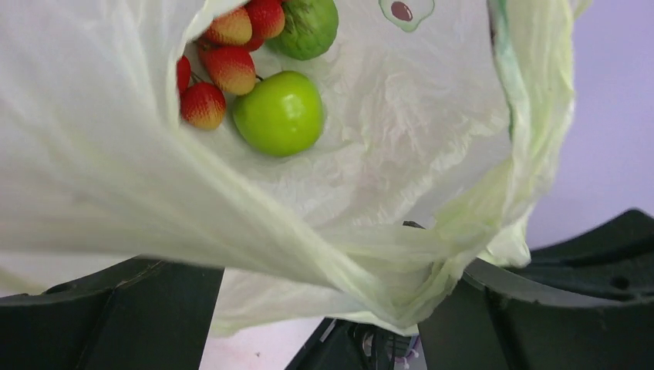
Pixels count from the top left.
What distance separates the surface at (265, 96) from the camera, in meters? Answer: 0.273 m
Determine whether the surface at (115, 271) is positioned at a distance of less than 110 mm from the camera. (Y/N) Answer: Y
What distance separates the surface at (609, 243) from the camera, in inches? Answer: 7.1 in
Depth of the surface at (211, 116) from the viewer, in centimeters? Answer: 26.3 cm
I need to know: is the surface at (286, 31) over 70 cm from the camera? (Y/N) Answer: N
